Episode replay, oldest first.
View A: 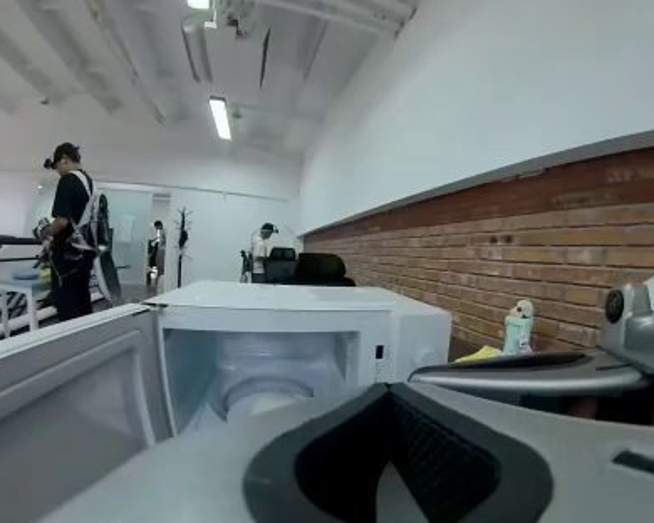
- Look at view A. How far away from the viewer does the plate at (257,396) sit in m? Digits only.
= 0.44
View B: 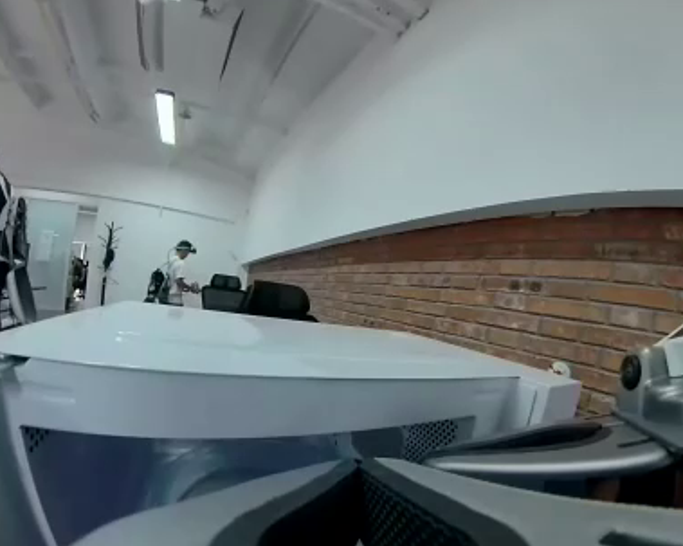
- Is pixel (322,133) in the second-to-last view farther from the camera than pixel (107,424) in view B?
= yes
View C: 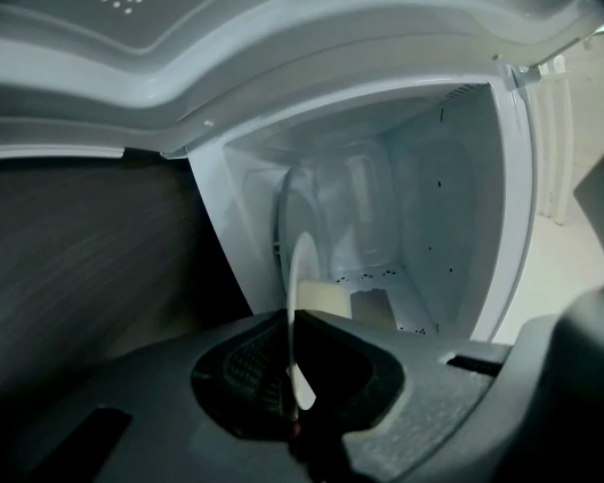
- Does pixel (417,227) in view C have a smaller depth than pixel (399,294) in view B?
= yes
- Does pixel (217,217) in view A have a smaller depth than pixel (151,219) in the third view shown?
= no
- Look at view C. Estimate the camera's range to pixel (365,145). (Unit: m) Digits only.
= 0.29
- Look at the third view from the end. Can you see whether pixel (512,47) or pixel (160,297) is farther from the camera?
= pixel (512,47)
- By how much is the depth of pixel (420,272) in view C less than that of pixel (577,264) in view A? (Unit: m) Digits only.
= 0.24
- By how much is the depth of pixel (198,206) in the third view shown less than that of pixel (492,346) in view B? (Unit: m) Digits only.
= 0.69
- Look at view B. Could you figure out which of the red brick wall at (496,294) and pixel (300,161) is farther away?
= pixel (300,161)
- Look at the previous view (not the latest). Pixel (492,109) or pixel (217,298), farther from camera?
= pixel (217,298)
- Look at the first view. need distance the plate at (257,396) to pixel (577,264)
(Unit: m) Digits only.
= 0.89
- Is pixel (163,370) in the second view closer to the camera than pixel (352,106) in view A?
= yes
